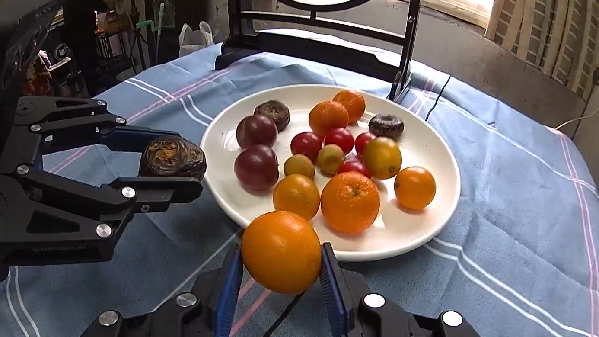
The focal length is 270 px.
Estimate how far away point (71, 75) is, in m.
2.28
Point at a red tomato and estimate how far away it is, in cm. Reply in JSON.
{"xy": [340, 137], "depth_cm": 25.9}
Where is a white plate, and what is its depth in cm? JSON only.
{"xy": [398, 231], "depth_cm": 19.9}
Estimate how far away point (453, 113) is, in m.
0.38
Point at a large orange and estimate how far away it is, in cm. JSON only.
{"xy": [280, 246], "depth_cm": 10.6}
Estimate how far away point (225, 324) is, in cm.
7.6
